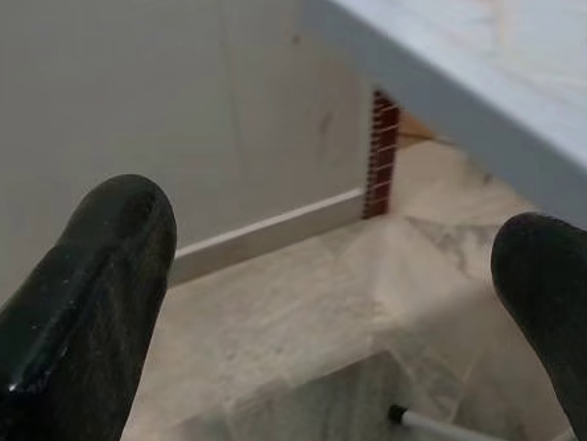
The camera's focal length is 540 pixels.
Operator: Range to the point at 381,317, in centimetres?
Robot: around 107.6 centimetres
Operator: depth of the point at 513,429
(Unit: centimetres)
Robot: around 90.7 centimetres
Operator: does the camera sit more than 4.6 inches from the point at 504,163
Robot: yes
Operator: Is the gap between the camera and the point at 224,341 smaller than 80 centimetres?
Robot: no
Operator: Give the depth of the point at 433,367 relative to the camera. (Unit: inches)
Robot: around 39.1 inches
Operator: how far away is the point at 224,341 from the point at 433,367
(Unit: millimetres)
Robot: around 393 millimetres
